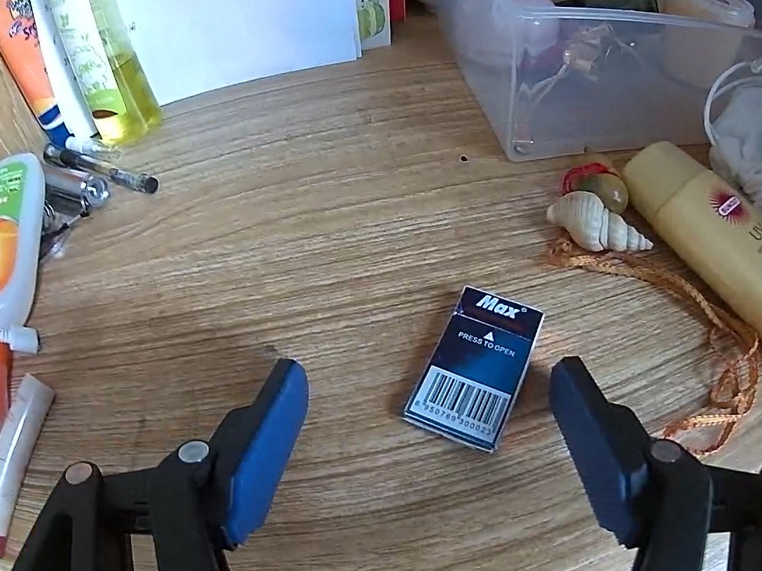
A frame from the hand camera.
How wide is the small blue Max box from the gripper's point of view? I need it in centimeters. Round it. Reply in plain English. Around 3cm across.
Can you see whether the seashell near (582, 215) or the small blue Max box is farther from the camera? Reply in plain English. Probably the seashell.
